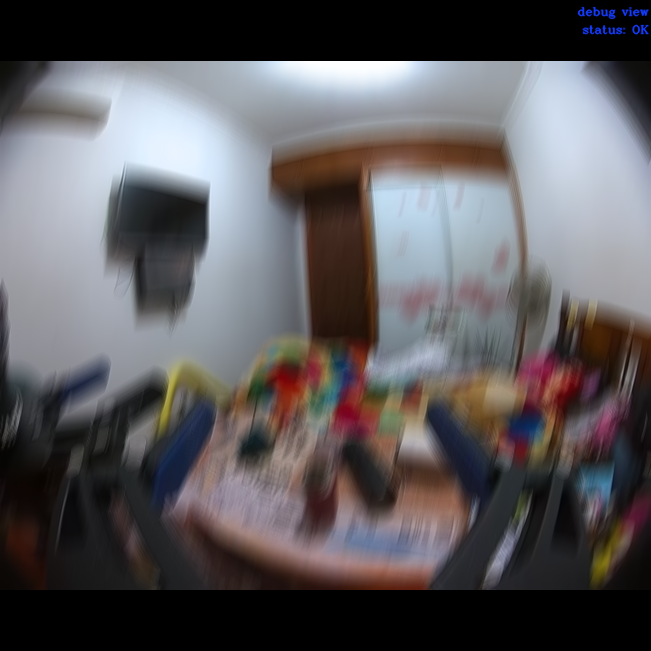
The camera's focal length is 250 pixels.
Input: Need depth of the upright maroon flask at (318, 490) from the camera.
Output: 0.34 m
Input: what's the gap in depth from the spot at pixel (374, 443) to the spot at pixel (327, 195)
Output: 2.09 m
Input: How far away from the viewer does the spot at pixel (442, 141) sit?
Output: 1.73 m
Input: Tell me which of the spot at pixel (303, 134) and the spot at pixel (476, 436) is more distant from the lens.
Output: The spot at pixel (303, 134)
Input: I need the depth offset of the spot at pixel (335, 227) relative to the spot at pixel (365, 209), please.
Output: 0.79 m
